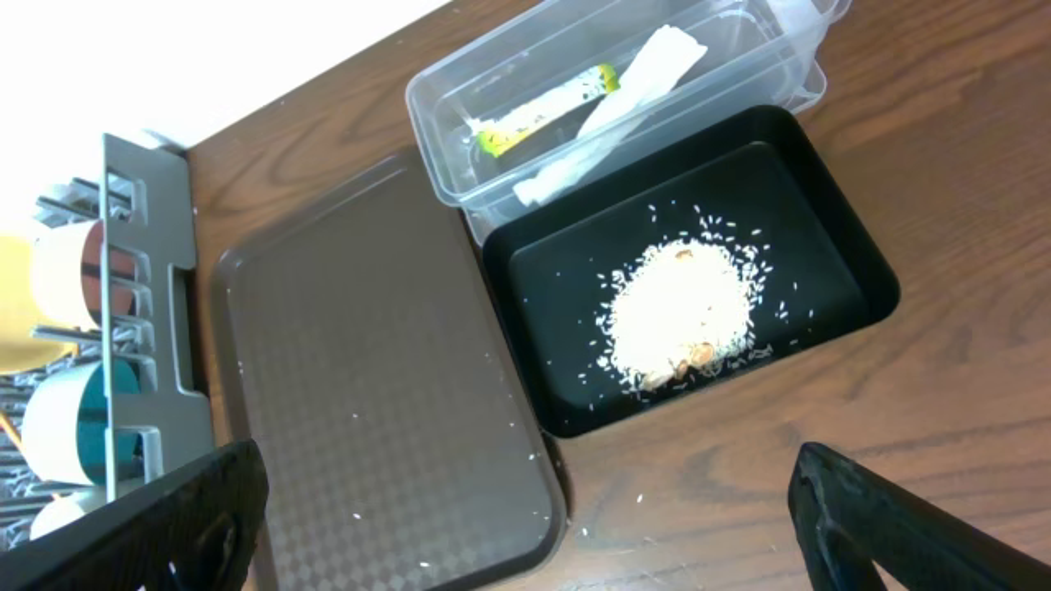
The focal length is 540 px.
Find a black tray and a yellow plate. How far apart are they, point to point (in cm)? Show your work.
Black tray: pixel (746, 171), depth ≈ 44.1 cm
Yellow plate: pixel (27, 352), depth ≈ 54.7 cm
Gap across the image ≈ 71.8 cm
Depth gap = 54.7 − 44.1 = 10.6 cm
Straight-line distance = √(gap across the image² + depth gap²) = √(71.8² + 10.6²) = 72.6 cm
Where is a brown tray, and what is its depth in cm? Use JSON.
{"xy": [378, 401], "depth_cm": 49.8}
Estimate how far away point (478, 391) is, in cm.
46.8
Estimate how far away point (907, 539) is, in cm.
6.6
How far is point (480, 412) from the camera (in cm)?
46.2
